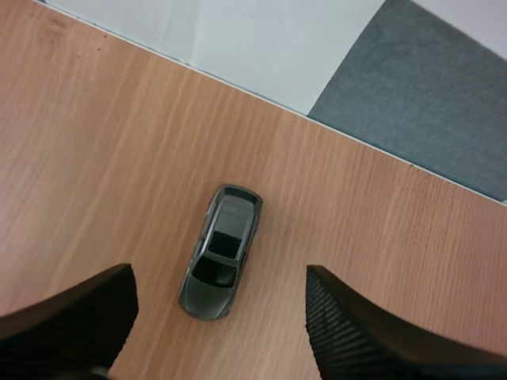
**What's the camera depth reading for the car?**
142mm

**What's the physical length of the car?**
66mm

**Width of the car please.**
25mm

